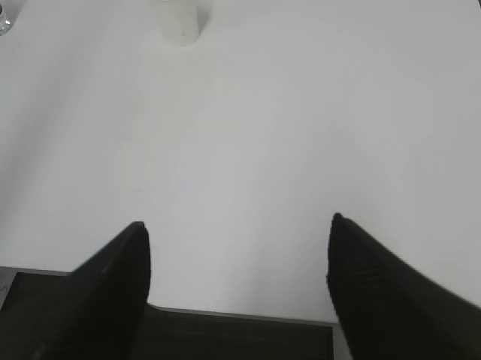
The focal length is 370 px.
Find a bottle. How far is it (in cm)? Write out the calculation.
Location: (176, 15)
Edges: (158, 23), (197, 20)
Apparent size = √((197 - 158)² + (23 - 20)²) = 39 px
Actual size ≈ 5.3 cm
Distance = focal length × actual size / apparent size = 370 × 5.3 / 39 = 50.3 cm
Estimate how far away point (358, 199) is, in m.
0.39
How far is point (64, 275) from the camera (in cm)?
37.3
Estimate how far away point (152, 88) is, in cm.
50.2
